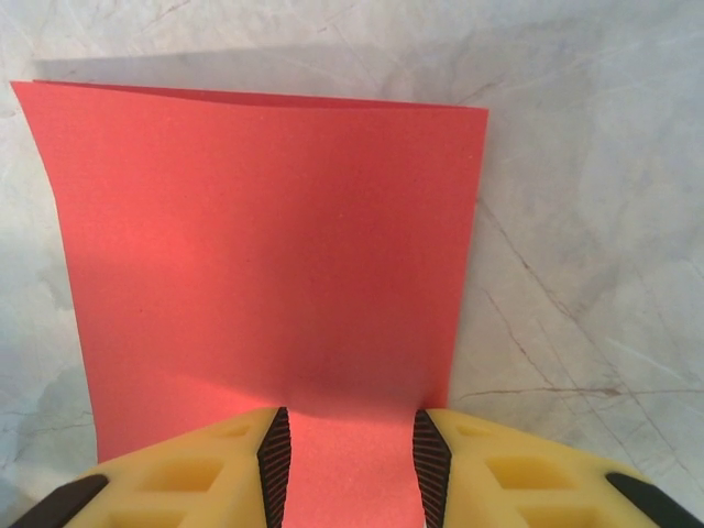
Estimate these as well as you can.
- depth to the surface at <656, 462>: 3.1 inches
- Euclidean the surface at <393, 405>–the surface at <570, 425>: 1.3 inches
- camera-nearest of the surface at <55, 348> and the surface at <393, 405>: the surface at <393, 405>
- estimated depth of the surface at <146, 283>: 3.9 inches
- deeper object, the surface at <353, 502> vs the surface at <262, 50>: the surface at <353, 502>
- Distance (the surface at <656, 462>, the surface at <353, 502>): 2.5 inches
